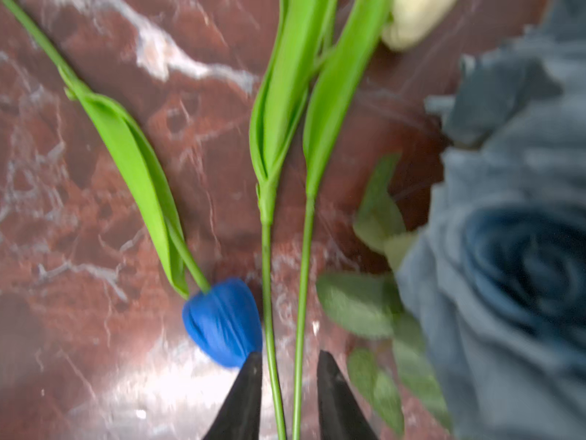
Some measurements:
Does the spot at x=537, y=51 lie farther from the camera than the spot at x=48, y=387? No
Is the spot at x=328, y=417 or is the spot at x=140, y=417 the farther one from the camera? The spot at x=140, y=417
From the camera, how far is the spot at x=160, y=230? Around 124 millimeters
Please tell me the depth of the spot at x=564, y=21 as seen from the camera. Around 69 millimeters
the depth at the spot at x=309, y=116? Around 123 millimeters
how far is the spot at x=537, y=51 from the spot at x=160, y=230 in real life Around 154 millimeters
